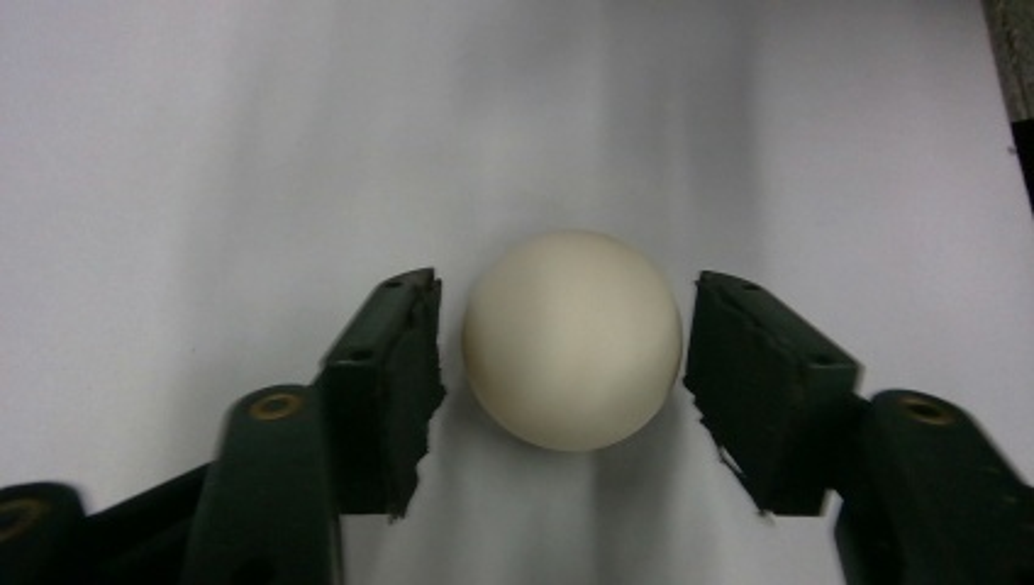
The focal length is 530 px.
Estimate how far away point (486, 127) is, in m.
0.136
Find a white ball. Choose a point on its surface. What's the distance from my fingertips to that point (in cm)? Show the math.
Where the fingertips would meet: at (565, 323), depth ≈ 11.2 cm
White ball: at (571, 322), depth ≈ 8.5 cm
Forward = object depth − fingertip depth = 8.5 − 11.2 = -2.7 cm
Right of the fingertips ≈ -0.2 cm
Down from the fingertips ≈ -0.2 cm
Distance = √(forward² + right² + down²) = √((-2.7)² + (-0.2)² + (-0.2)²) = 2.7 cm
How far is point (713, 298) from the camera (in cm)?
8.7
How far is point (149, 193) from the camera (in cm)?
12.9
